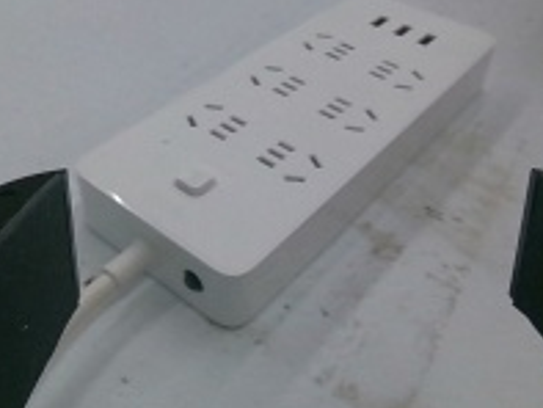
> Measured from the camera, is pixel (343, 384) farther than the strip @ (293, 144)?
No
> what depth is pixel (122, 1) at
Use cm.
Somewhere near 39.9 cm.
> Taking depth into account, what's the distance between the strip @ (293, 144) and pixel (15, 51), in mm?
They're about 200 mm apart.
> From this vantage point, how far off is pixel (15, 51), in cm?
Around 34.2 cm.
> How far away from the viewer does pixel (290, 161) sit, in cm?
23.4 cm or so.
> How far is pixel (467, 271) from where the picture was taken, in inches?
Maybe 9.3 in.
